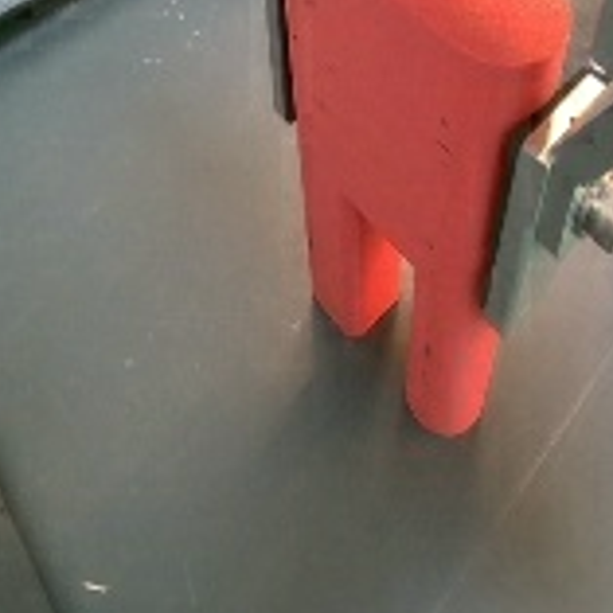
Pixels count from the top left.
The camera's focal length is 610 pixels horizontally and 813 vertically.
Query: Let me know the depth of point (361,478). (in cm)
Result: 17.4 centimetres
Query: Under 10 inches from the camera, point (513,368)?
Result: Yes
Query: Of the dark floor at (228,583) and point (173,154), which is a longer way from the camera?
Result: Point (173,154)
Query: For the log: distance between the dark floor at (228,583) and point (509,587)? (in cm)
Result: 7.4 centimetres
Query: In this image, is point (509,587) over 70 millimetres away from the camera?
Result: Yes
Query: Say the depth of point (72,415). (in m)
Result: 0.192 metres
